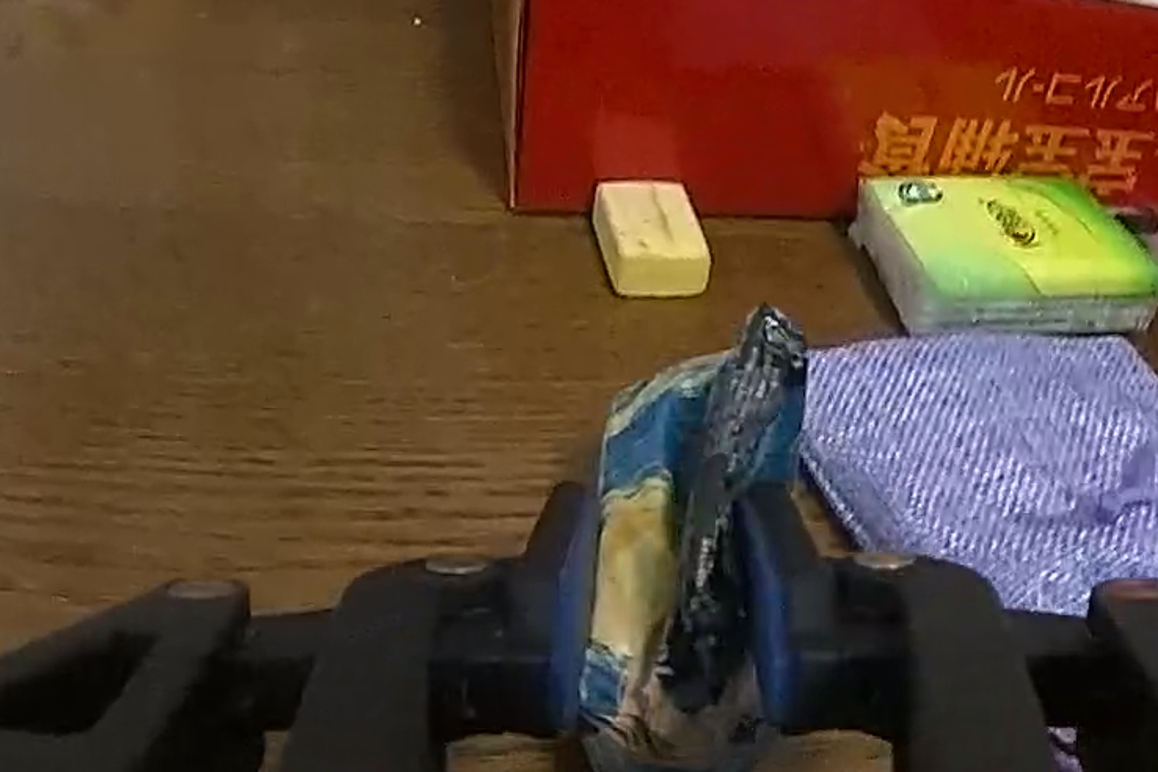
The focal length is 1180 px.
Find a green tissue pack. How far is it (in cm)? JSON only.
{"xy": [1009, 256], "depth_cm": 26.4}
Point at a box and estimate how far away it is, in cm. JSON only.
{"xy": [837, 99], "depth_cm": 28.0}
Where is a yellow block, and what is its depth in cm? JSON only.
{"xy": [651, 236], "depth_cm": 26.6}
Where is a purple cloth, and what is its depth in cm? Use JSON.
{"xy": [1041, 476], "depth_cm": 20.4}
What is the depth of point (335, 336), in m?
0.241
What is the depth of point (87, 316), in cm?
23.3
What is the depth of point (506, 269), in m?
0.269
